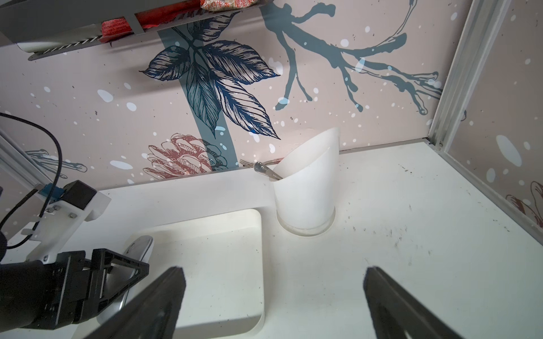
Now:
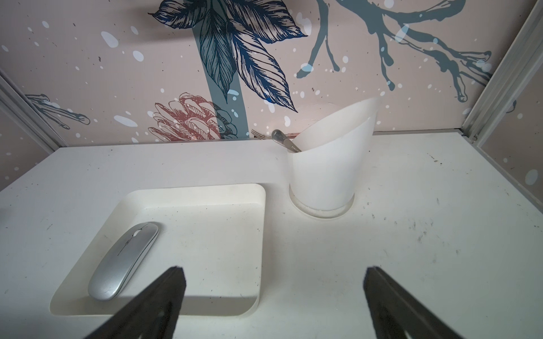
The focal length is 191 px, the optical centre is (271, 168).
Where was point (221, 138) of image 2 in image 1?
[212, 170]
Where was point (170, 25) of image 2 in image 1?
[159, 78]
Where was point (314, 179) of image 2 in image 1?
[295, 202]
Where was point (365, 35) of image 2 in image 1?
[329, 69]
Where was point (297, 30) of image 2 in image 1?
[270, 71]
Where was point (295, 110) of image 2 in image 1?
[278, 138]
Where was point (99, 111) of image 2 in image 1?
[96, 158]
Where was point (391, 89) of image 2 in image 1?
[360, 110]
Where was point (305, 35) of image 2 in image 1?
[277, 74]
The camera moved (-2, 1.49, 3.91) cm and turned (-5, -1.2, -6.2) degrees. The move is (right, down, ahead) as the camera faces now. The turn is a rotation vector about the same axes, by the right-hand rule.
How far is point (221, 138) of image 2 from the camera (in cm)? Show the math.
In image 1: (212, 170)
Lens distortion: small
Corrected for the turn = (212, 170) rotated by (5, 1.2, 6.2) degrees = (217, 147)
Disparity in y = 147 − 138 = 9 px, too small to triangulate
Depth ≈ 55.1 cm
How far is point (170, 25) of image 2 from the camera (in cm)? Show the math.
In image 1: (159, 78)
Lens distortion: small, but non-square pixels can throw off triangulation
Depth ≈ 39.1 cm
